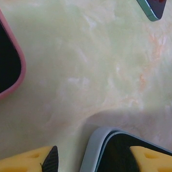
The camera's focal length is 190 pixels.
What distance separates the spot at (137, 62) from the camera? 16.5 centimeters
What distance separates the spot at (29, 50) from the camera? 9.8 centimeters
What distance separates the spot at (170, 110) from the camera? 20.2 centimeters
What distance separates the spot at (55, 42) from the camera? 11.0 centimeters
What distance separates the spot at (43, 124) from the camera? 10.1 centimeters
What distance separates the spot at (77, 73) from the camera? 11.9 centimeters
